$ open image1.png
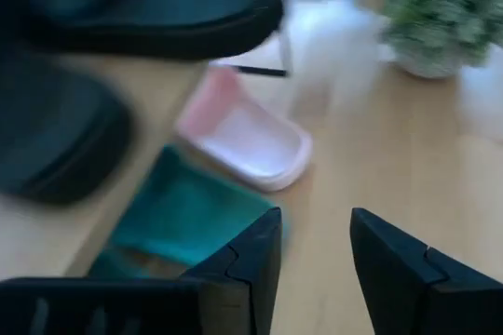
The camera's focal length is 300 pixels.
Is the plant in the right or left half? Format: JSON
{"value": "right"}
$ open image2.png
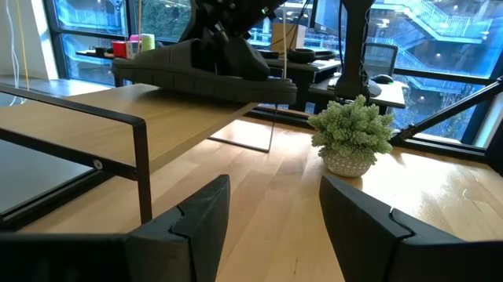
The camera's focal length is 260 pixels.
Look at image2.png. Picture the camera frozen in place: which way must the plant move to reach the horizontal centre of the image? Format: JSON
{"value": "left"}
